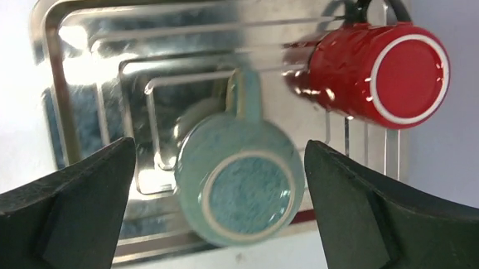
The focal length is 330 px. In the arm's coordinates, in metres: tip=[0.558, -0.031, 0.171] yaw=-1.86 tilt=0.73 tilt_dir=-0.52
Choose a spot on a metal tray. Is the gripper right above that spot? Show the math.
Metal tray: at (88, 55)
Where the gripper would land: (188, 96)
Offset right in the image ≈ -0.086 m
Offset up in the image ≈ 0.038 m
Image right, in the arm's axes = (cos(yaw), sin(yaw)) = (cos(-1.86), sin(-1.86)) = (-0.285, -0.958)
Image up, in the arm's axes = (-sin(yaw), cos(yaw)) = (0.958, -0.285)
Move = offset right * image right + offset up * image up = -0.086 * (-0.285, -0.958) + 0.038 * (0.958, -0.285) = (0.061, 0.072) m
New position = tip + move = (0.558, -0.031) + (0.061, 0.072) = (0.619, 0.041) m
Distance to move = sqrt(0.061^2 + 0.072^2) = 0.094 m
Lined up (within 0.02 m)? 0.094 >= 0.02, so no
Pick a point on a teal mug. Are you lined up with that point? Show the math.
Teal mug: at (240, 188)
Where the gripper would land: (188, 96)
Offset right in the image ≈ 0.028 m
Offset up in the image ≈ -0.055 m
Image right, in the arm's axes = (cos(yaw), sin(yaw)) = (cos(-1.86), sin(-1.86)) = (-0.285, -0.958)
Image up, in the arm's axes = (-sin(yaw), cos(yaw)) = (0.958, -0.285)
Move = offset right * image right + offset up * image up = 0.028 * (-0.285, -0.958) + (-0.055) * (0.958, -0.285) = (-0.061, -0.011) m
New position = tip + move = (0.558, -0.031) + (-0.061, -0.011) = (0.497, -0.042) m
Distance to move = sqrt((-0.061)^2 + (-0.011)^2) = 0.062 m
Lined up (within 0.02 m)? 0.062 >= 0.02, so no
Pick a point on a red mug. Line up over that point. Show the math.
Red mug: at (377, 75)
Where the gripper would land: (188, 96)
Offset right in the image ≈ 0.134 m
Offset up in the image ≈ 0.024 m
Image right, in the arm's axes = (cos(yaw), sin(yaw)) = (cos(-1.86), sin(-1.86)) = (-0.285, -0.958)
Image up, in the arm's axes = (-sin(yaw), cos(yaw)) = (0.958, -0.285)
Move = offset right * image right + offset up * image up = 0.134 * (-0.285, -0.958) + 0.024 * (0.958, -0.285) = (-0.015, -0.135) m
New position = tip + move = (0.558, -0.031) + (-0.015, -0.135) = (0.543, -0.166) m
Distance to move = sqrt((-0.015)^2 + (-0.135)^2) = 0.136 m
Lined up before moving (within 0.02 m)? 0.136 >= 0.02, so no
